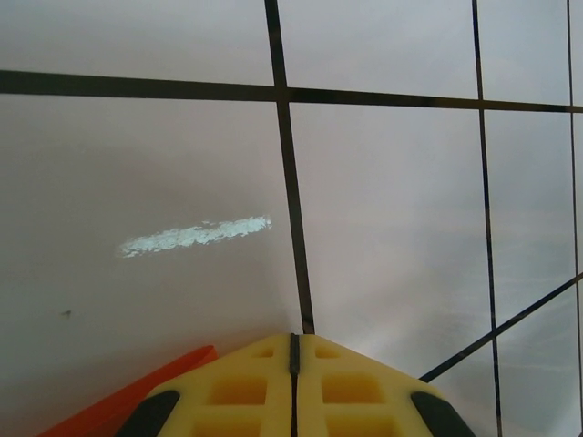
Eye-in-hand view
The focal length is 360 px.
In the wrist camera image, pointing straight at the tile at column 392, row 191 requires the gripper to move up.
Relative to my fingers, the tile at column 392, row 191 is on my right.
Projected onto the approach axis, the distance from the fingertips to the tile at column 392, row 191 comes to 4.2 cm.
